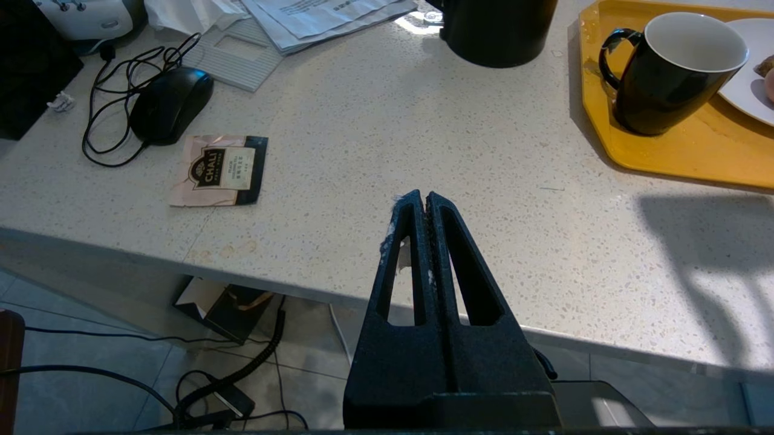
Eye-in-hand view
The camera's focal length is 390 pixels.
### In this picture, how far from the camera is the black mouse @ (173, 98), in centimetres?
45.0

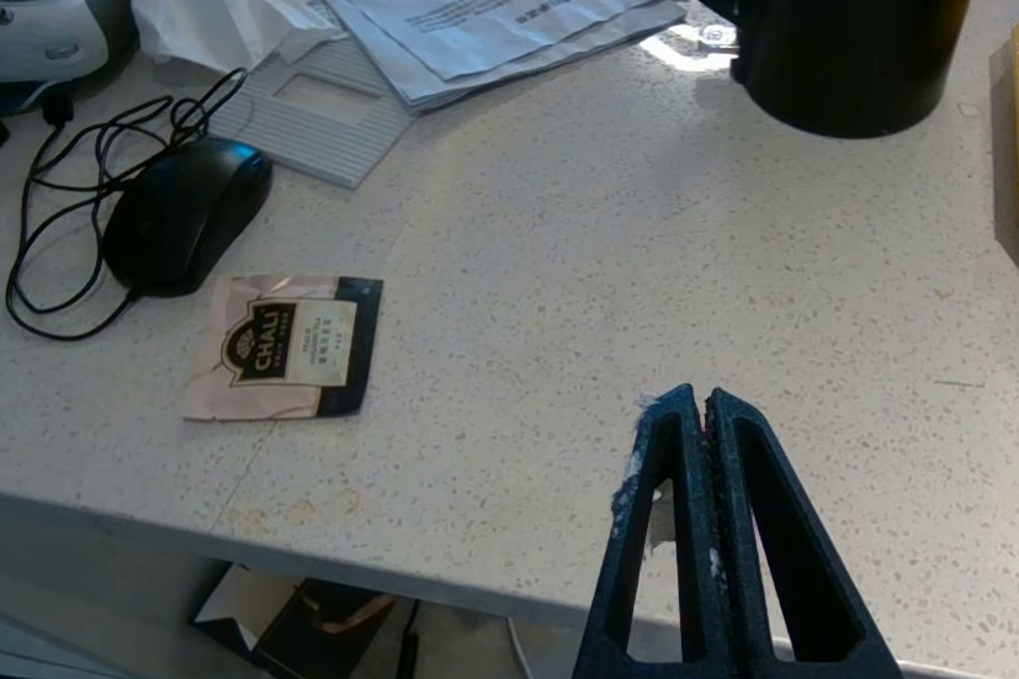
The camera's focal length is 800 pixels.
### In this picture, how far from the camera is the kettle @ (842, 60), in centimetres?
46.5

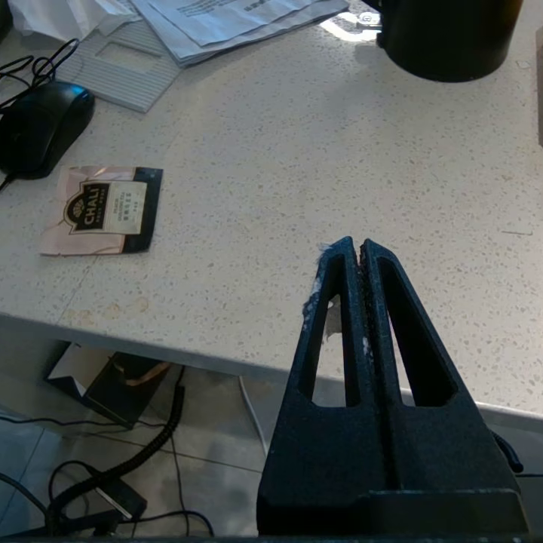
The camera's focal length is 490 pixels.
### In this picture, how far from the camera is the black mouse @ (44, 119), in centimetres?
45.1

